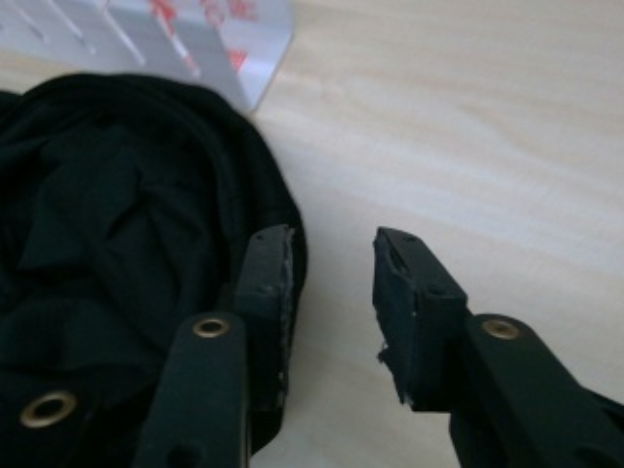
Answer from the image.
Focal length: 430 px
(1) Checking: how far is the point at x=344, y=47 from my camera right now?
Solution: 26.3 cm.
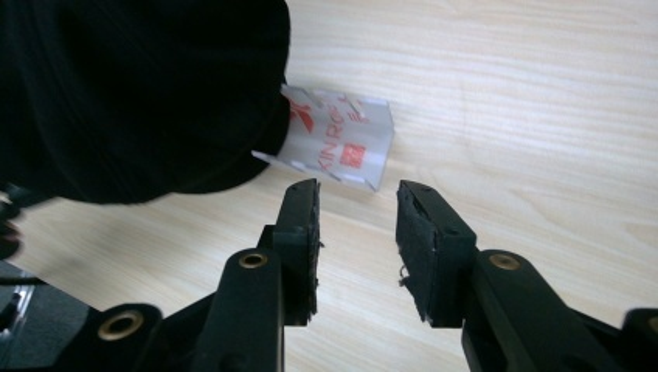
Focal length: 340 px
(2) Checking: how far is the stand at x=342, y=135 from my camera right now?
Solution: 34.0 cm.
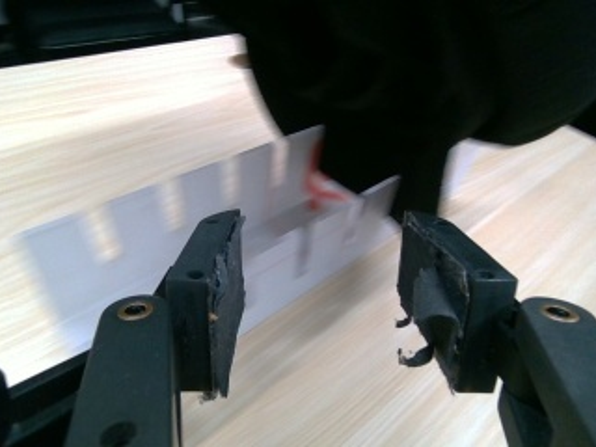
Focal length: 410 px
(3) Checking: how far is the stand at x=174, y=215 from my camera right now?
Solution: 21.7 cm.
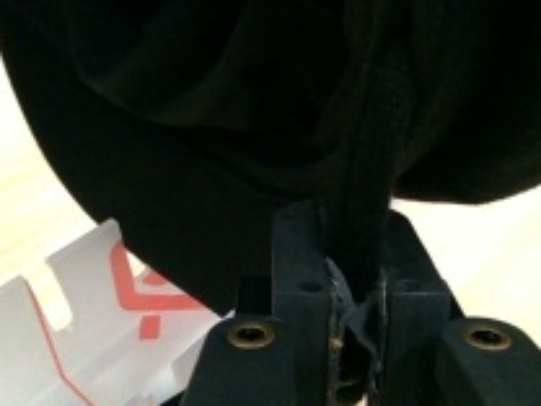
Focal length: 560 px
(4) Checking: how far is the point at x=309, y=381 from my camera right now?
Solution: 8.2 cm.
